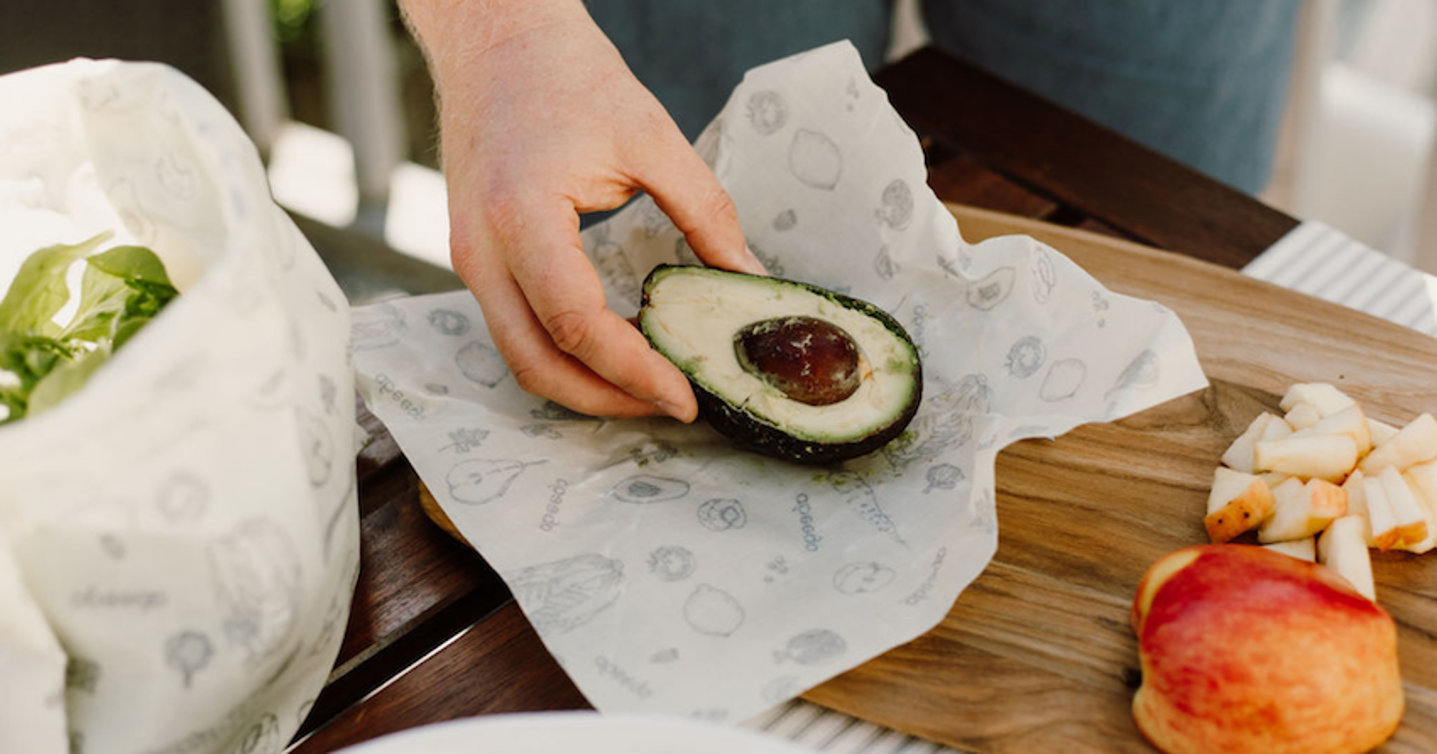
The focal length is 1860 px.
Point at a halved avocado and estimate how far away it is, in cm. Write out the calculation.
Pixel: (785, 360)
Opposite edges: (646, 303), (910, 415)
Size in the image = √((910 - 646)² + (415 - 303)²) = 287 px
Real size ≈ 10.5 cm
Depth = focal length · real size / size in the image = 1860 · 10.5 / 287 = 68.0 cm
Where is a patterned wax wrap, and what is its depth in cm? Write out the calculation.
Pixel: (741, 524)
Opposite edges: (491, 558), (1086, 274)
Size in the image = √((1086 - 491)² + (558 - 274)²) = 659 px
Real size ≈ 24.0 cm
Depth = focal length · real size / size in the image = 1860 · 24.0 / 659 = 67.7 cm
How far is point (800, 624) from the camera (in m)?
0.607
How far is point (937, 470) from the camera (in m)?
0.670
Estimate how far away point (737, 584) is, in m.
0.625
